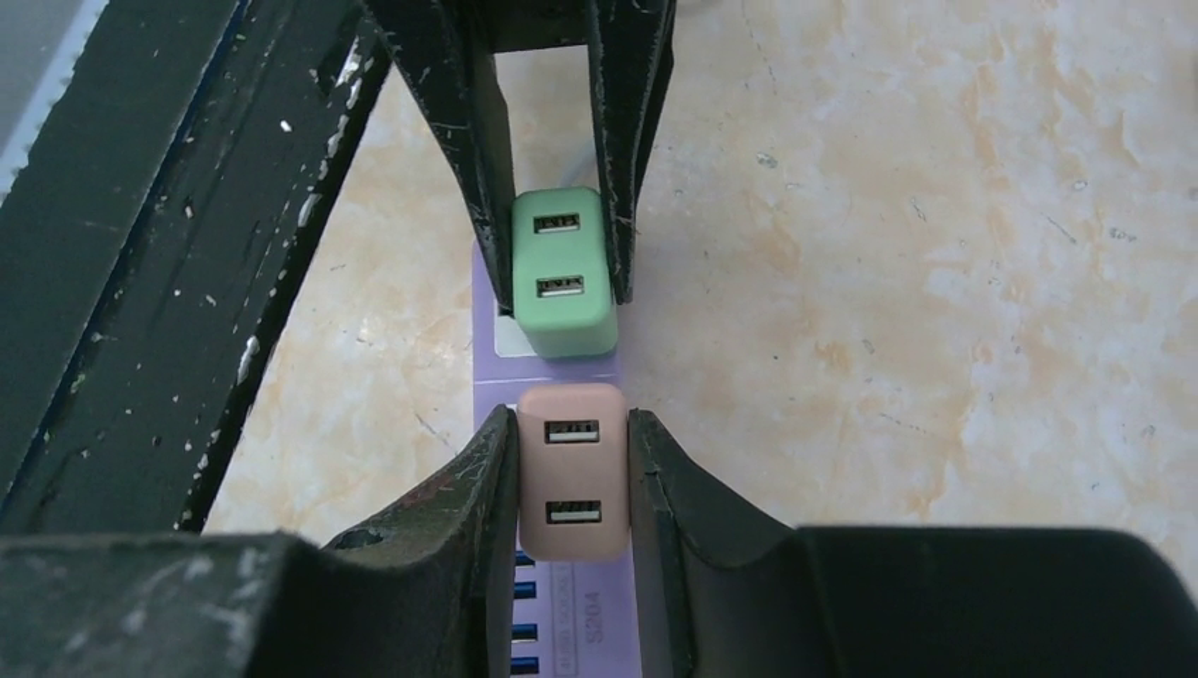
To stretch a string straight from the camera to one object, which needs the longer string, the purple socket strip or the pink plug at pixel column 572, row 478?
=> The purple socket strip
If a horizontal line sweeps down the photo from its top edge, which would it touch first, the purple socket strip or the pink plug at pixel column 572, row 478?
=> The purple socket strip
Would the lens need a longer focus distance for the pink plug at pixel column 572, row 478 than for the purple socket strip?
=> No
If a horizontal line sweeps up the photo from its bottom edge, which would it touch first, the pink plug at pixel column 572, row 478 or the purple socket strip?
=> The pink plug
